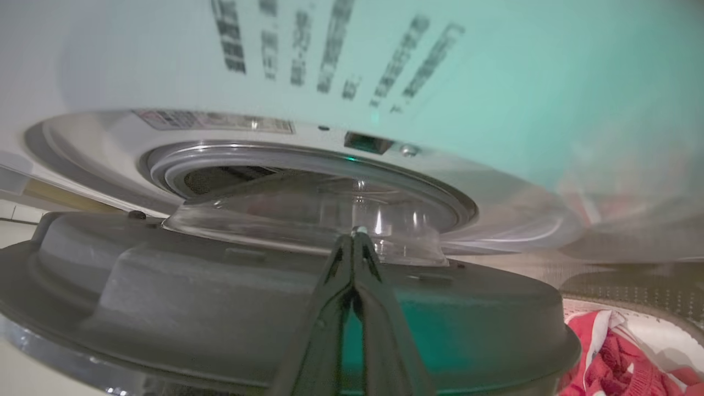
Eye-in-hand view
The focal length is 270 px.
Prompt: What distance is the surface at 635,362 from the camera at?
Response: 31.5 centimetres

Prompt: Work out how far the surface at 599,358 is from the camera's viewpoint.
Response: 34.2 centimetres

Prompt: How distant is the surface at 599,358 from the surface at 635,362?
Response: 3.8 centimetres

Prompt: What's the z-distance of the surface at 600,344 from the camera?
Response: 34.8 centimetres

